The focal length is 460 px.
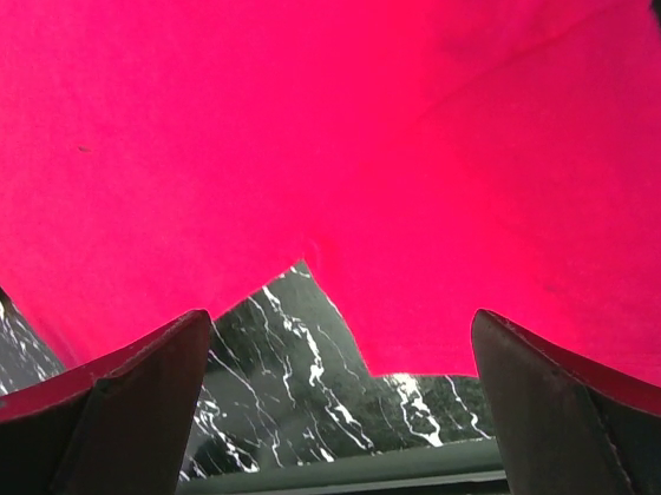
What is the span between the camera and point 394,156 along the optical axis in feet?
0.802

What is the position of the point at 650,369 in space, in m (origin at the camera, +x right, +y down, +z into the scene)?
(0.158, 0.060, 0.219)

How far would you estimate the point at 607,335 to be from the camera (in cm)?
22.5

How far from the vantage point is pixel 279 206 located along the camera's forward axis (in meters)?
0.295

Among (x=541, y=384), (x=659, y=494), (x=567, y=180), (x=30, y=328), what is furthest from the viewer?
(x=30, y=328)

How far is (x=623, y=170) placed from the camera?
0.196 m

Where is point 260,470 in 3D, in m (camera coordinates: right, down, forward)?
(-0.066, 0.212, 0.431)

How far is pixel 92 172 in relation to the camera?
377 millimetres

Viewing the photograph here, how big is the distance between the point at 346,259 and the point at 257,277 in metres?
0.076

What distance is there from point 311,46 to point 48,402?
0.704 feet

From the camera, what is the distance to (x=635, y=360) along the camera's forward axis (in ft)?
0.728

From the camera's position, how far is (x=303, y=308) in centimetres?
32.3

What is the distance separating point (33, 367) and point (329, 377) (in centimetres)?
46.8

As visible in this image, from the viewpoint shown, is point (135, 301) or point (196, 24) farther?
point (135, 301)

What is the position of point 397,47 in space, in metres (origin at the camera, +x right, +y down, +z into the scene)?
(0.032, -0.095, 0.221)

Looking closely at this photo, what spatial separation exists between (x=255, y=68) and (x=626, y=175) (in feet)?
0.647

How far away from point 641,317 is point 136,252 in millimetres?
356

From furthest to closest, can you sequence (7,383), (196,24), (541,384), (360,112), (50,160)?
(7,383)
(50,160)
(196,24)
(360,112)
(541,384)

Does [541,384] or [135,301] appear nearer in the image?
[541,384]

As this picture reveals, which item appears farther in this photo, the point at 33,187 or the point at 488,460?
the point at 33,187

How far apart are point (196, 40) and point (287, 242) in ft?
0.436

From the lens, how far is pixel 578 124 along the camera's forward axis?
0.649 feet

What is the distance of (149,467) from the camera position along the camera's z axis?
0.340 ft
